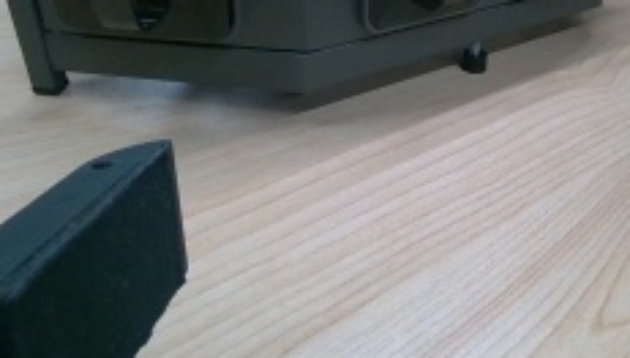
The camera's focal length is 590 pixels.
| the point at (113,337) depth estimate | 0.082 metres |
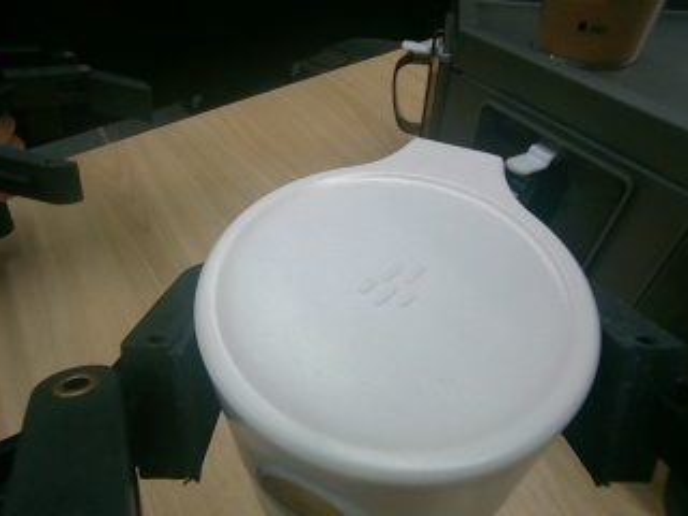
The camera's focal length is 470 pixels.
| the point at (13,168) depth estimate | 0.234 metres |
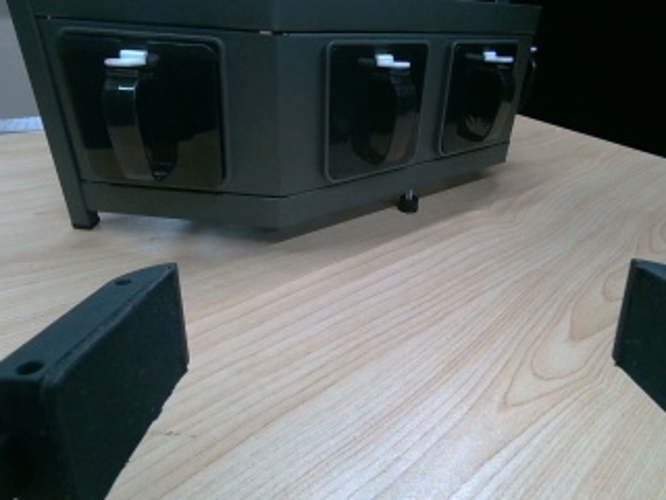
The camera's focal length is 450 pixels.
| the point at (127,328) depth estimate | 0.075 metres |
